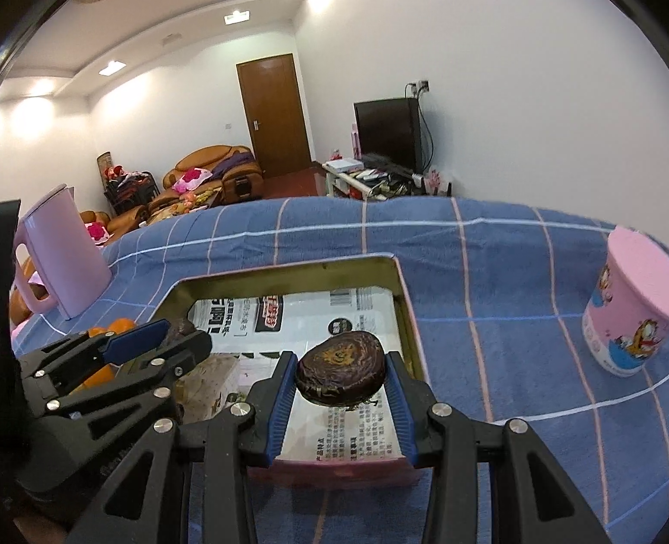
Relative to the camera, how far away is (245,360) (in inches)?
7.59

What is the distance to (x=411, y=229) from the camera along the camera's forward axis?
9.08 inches

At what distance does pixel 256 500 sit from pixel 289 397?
0.277ft

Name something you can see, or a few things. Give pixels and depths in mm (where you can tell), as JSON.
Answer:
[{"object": "pink kettle", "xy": [63, 260]}, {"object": "pink paper cup", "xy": [633, 312]}, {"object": "flatter dark brown fruit", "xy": [340, 372], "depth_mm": 101}]

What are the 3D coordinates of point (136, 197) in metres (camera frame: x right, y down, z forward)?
(-2.882, -1.141, 2.964)

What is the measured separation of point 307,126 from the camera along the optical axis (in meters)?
3.92

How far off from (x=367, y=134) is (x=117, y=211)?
3700mm

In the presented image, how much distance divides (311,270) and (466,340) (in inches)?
5.27

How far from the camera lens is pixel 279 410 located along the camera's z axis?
7.9 centimetres

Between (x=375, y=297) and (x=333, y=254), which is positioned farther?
(x=333, y=254)

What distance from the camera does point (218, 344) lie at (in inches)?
8.21

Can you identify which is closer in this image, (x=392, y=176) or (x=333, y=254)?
(x=333, y=254)

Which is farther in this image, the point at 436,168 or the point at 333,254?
the point at 436,168

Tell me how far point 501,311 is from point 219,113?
445.6 cm

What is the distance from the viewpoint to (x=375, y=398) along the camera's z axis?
0.15 meters

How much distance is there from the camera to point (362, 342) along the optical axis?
4.56 inches

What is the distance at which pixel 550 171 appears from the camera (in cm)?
69.6

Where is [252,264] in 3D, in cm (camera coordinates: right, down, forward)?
(-8.6, -0.8, 26.9)
